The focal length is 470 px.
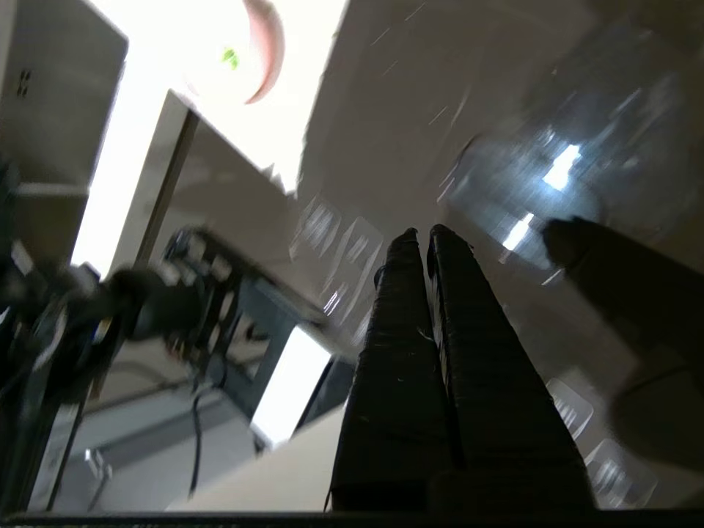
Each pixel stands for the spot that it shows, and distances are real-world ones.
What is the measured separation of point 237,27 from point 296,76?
0.109 meters

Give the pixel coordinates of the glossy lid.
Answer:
(480, 89)

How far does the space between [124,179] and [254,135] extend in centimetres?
28.2

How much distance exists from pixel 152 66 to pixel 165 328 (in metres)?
0.348

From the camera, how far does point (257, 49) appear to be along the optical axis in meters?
0.514

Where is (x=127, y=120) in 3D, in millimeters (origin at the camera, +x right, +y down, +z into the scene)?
(-313, -201, 686)

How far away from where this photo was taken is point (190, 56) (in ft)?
1.933

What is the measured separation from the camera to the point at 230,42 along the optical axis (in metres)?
0.538

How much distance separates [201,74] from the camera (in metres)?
0.581

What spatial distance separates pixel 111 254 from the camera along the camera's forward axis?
2.430 feet

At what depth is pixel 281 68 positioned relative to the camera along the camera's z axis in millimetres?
499

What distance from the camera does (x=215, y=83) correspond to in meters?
0.563

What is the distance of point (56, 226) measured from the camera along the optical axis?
3.708ft

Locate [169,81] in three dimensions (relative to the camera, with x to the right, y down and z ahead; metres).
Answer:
(-0.232, -0.234, 0.622)
